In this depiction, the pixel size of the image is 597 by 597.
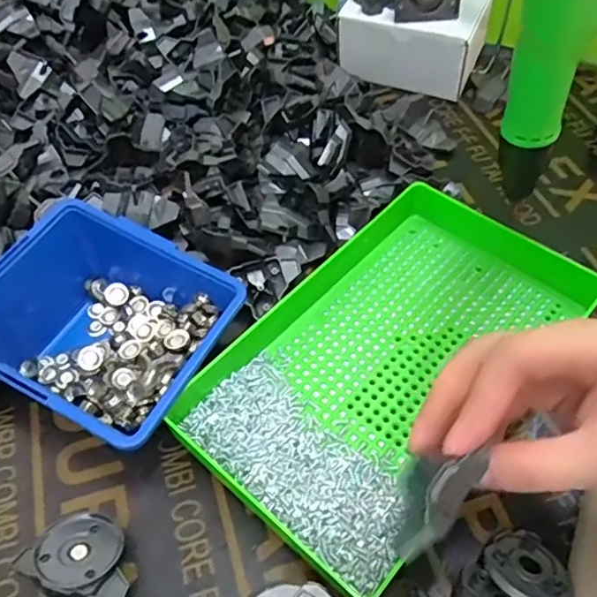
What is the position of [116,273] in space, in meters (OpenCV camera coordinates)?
(-0.130, -0.018, 0.419)

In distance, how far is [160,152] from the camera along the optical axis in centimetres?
49.0

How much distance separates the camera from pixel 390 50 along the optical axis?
1.754 ft

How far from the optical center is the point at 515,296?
390 mm

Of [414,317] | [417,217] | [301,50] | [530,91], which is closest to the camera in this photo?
[530,91]

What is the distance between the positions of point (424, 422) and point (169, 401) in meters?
0.146

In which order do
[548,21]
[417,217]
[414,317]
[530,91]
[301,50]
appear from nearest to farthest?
[548,21], [530,91], [414,317], [417,217], [301,50]

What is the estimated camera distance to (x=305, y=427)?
0.332 metres

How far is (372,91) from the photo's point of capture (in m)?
0.512

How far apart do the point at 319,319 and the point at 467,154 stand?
0.722ft

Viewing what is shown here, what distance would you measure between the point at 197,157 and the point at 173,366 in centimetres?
16.9

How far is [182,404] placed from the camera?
1.109 ft

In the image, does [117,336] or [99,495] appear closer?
[99,495]

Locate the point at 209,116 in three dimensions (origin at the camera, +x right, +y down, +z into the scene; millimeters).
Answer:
(-75, -155, 501)

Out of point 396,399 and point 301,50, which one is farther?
point 301,50

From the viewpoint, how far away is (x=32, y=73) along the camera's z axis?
1.793 ft

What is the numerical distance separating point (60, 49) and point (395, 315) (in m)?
0.444

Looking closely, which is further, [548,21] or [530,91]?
[530,91]

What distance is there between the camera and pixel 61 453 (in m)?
0.347

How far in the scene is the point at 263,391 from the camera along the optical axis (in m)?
0.345

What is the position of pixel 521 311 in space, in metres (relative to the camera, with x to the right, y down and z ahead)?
(0.146, 0.008, 0.382)

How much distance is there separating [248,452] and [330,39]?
41.1cm

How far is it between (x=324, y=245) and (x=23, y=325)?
22.5cm
